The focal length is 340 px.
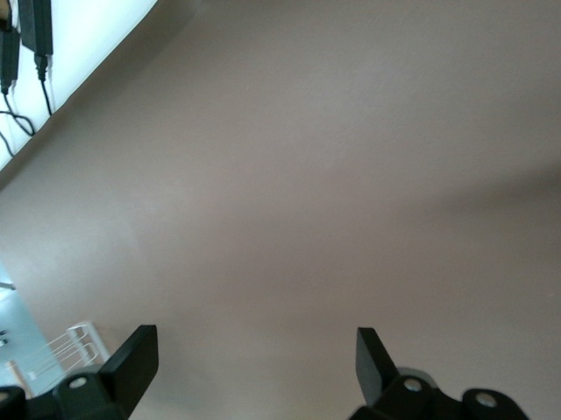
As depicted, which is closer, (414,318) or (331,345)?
(414,318)

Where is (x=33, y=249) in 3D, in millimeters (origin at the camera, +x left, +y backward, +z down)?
(722, -974, 112)

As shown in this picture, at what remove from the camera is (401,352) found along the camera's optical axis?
45.3cm

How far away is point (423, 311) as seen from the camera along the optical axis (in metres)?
0.42

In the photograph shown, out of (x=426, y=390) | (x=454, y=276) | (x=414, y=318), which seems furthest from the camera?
(x=414, y=318)

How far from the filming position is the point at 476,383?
41.4cm

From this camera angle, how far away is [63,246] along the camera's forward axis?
86.7cm

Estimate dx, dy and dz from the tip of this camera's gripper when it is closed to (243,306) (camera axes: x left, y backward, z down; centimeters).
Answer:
(5.7, -42.1, 10.5)

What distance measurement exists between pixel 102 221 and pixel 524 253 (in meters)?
0.75

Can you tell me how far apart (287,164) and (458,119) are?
0.671 feet

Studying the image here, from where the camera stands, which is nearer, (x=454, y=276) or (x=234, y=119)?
(x=454, y=276)

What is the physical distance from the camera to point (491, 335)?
38.6cm

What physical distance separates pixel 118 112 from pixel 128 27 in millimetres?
141

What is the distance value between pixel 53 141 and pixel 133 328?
466 millimetres

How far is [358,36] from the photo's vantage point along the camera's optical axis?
1.162 feet

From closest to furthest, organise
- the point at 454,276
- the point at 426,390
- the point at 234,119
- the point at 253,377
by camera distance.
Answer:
the point at 426,390
the point at 454,276
the point at 234,119
the point at 253,377

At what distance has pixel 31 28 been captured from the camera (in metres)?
0.60

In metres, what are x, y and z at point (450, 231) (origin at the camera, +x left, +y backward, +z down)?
(-0.184, -0.371, 0.022)

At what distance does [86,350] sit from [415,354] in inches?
37.68

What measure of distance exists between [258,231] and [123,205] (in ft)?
1.06

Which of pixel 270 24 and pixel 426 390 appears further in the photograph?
pixel 270 24

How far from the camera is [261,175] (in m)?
0.47

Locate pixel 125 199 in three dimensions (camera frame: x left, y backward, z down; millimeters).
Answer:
(306, -658, -24)

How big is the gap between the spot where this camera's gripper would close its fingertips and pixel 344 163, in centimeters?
28.4

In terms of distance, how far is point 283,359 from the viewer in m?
0.58

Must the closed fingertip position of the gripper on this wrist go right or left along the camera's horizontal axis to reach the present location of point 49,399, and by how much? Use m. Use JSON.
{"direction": "left", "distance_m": 0.060}

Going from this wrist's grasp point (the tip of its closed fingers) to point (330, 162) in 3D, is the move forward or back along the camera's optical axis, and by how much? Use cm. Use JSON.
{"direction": "forward", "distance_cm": 25.2}
